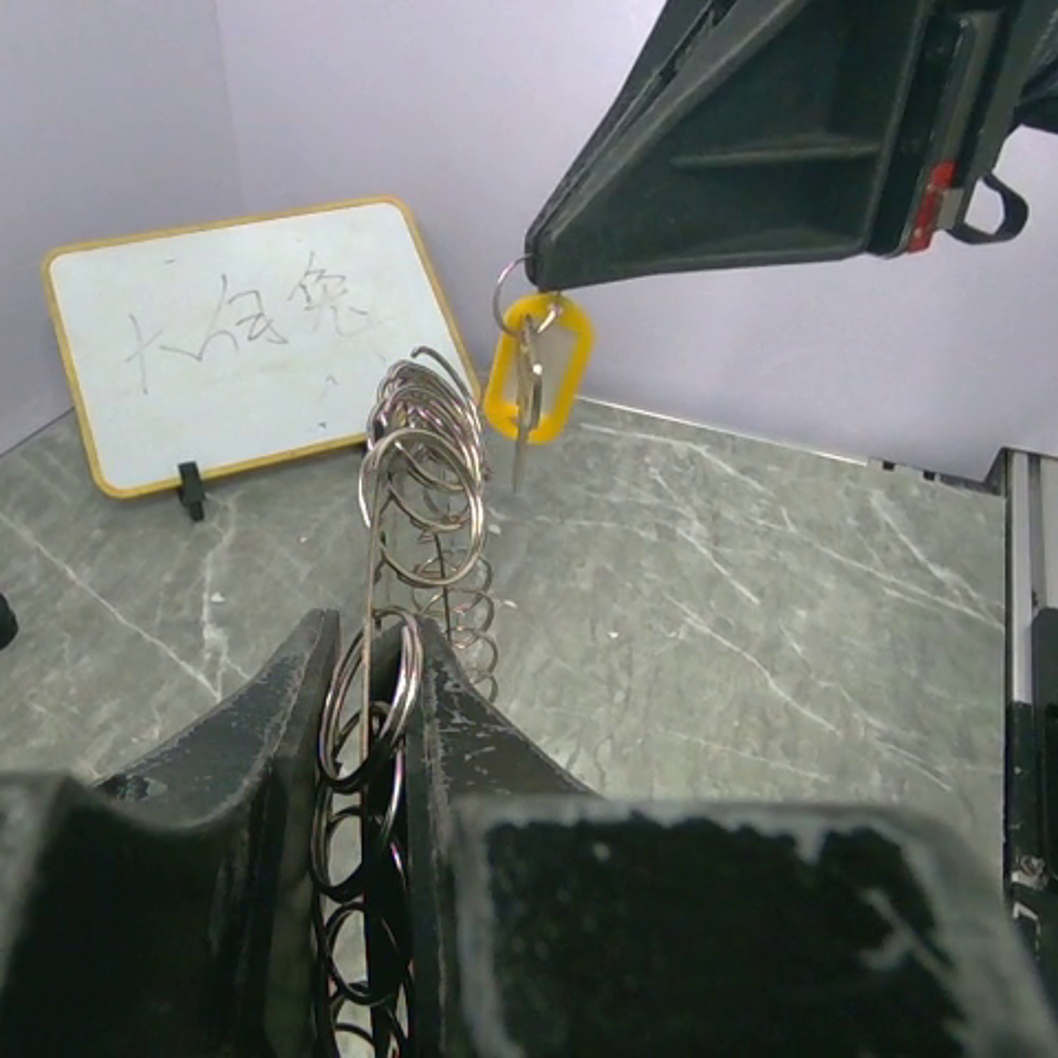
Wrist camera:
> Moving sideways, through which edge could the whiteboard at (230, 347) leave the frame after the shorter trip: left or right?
left
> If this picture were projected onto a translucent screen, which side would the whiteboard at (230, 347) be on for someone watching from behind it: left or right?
right
